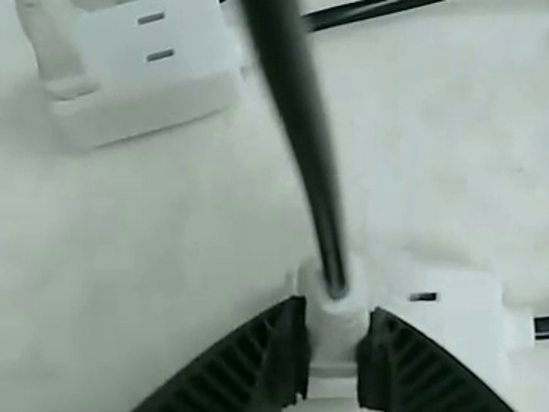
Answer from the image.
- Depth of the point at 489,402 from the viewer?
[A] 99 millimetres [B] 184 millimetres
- A
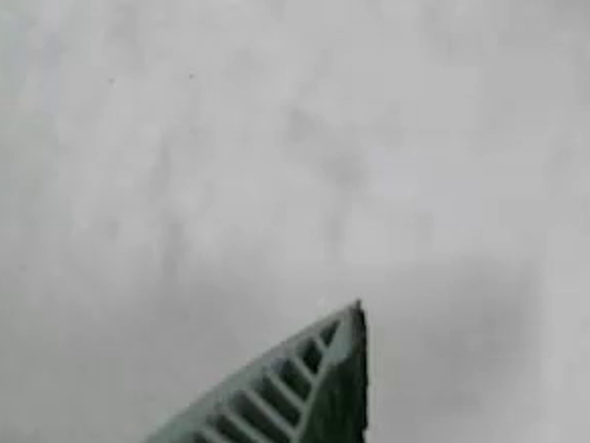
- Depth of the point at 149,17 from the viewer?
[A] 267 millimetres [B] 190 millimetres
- B
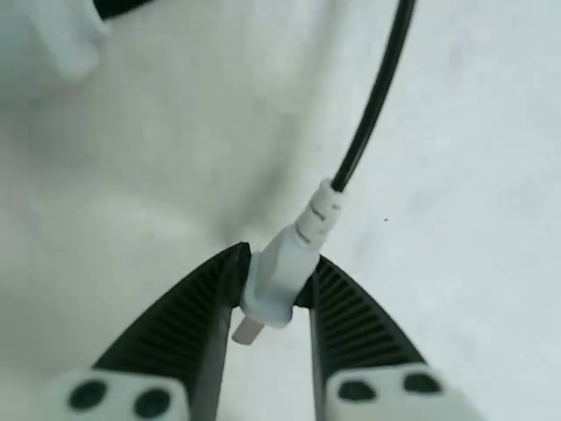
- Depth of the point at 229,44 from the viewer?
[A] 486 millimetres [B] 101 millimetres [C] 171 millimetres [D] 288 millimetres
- B
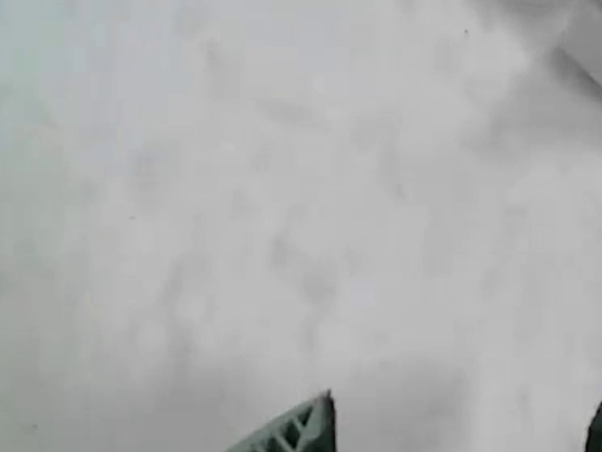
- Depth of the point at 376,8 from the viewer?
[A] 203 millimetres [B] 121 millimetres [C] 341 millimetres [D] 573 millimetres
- A
